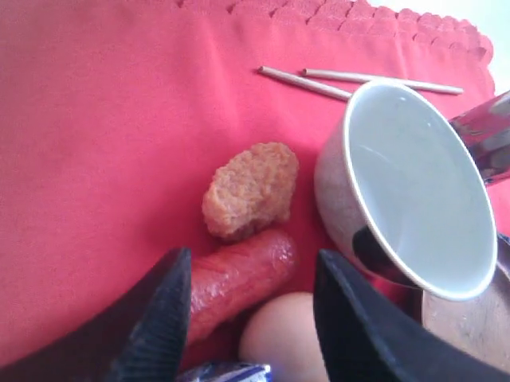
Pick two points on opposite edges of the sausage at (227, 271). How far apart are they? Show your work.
Physical span ~ 2.8 cm
Endpoints: (214, 251), (250, 306)
Span in pixels = sqrt((250 - 214)**2 + (306 - 251)**2) = 66 px
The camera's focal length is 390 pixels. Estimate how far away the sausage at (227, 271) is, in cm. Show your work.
Depth = focal length * physical span / span in pixels = 390 * 2.8 / 66 = 16.5 cm
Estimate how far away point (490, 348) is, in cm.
27.5
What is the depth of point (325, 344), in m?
0.110
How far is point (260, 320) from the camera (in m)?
0.160
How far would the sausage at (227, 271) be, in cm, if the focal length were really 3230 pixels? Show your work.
Depth = focal length * physical span / span in pixels = 3230 * 2.8 / 66 = 137.0 cm
